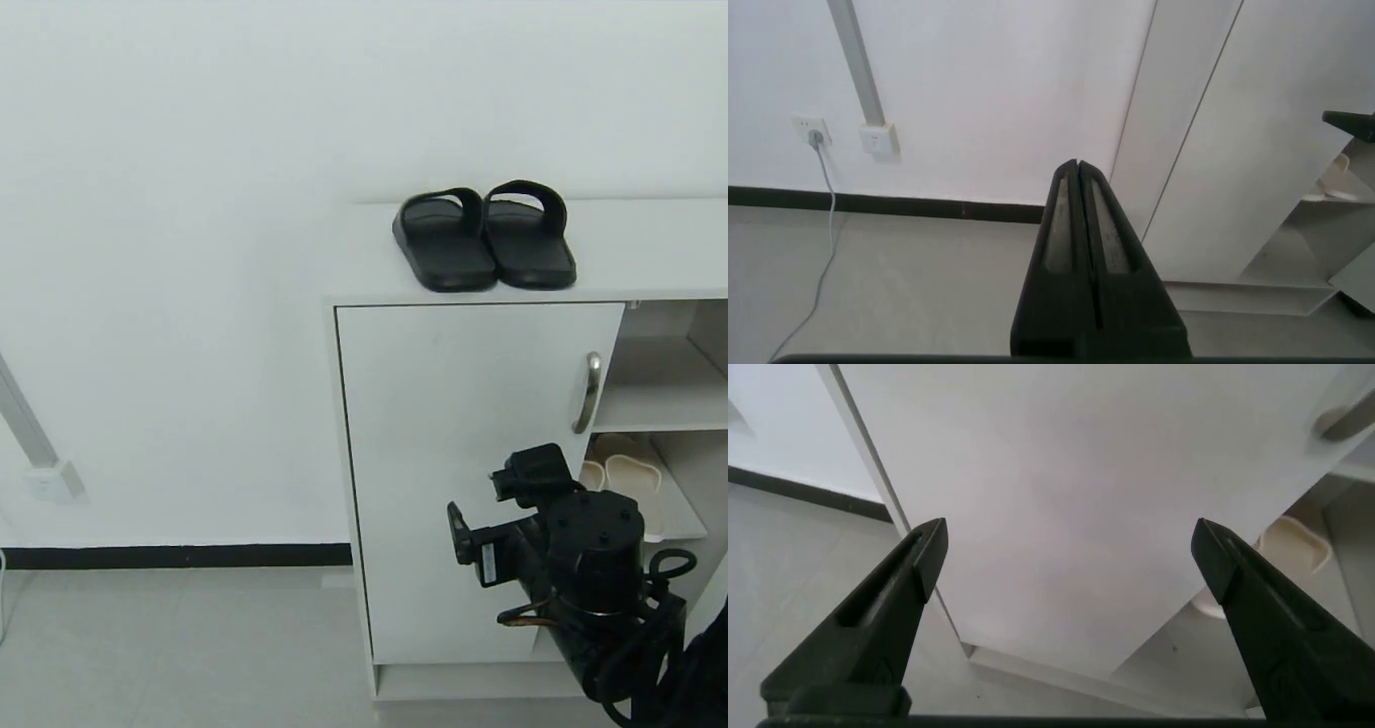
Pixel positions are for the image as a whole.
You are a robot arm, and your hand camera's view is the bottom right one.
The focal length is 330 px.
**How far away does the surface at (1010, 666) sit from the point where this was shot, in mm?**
Close to 640 mm.

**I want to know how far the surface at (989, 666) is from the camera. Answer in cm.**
About 63.8 cm from the camera.

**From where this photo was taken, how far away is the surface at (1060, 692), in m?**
Around 0.607 m.

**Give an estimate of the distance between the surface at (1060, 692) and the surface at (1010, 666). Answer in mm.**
Straight line: 106 mm.

